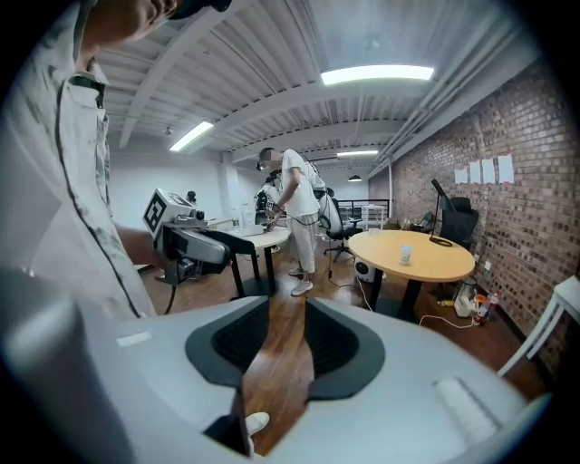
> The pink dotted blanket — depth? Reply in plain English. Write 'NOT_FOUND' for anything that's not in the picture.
NOT_FOUND
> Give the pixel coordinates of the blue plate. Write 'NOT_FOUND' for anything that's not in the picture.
NOT_FOUND
> How far away from the viewer does the cup sit? Reply in plain English. Write 'NOT_FOUND' for anything that's not in the picture.
The depth at the cup is 60 cm.
